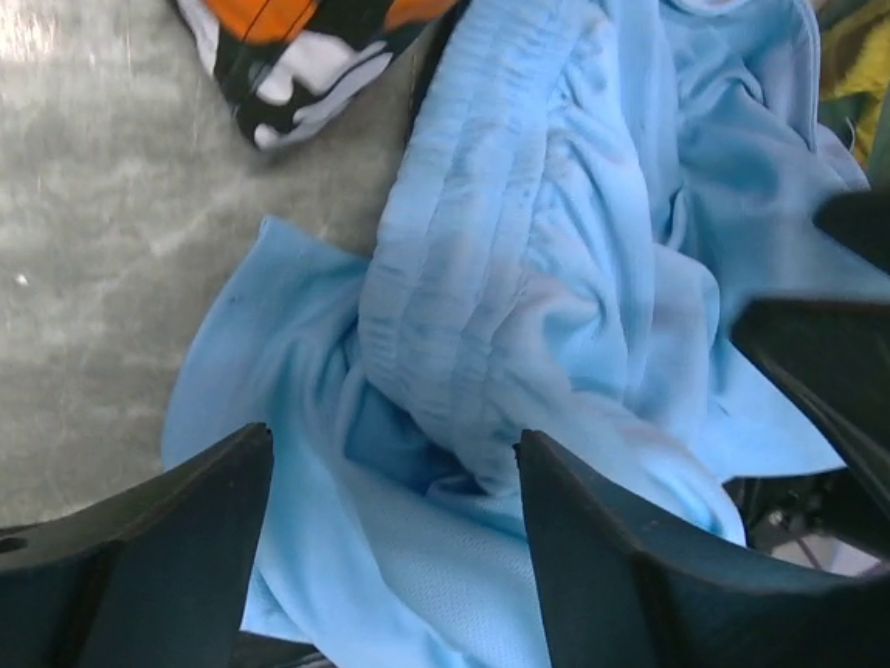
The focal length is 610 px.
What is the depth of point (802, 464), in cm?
33.3
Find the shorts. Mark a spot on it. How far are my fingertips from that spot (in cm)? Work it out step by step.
Where the fingertips would meet: at (395, 440), depth ≈ 14.9 cm
Shorts: at (546, 303), depth ≈ 17.4 cm
Ahead = object depth - fingertip depth = 17.4 - 14.9 = 2.5 cm
Right of the fingertips ≈ 4.2 cm
Down from the fingertips ≈ -3.6 cm
Straight-line distance = √(ahead² + right² + down²) = √(2.5² + 4.2² + (-3.6)²) = 6.1 cm
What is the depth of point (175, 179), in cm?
19.2
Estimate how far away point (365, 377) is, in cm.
19.5
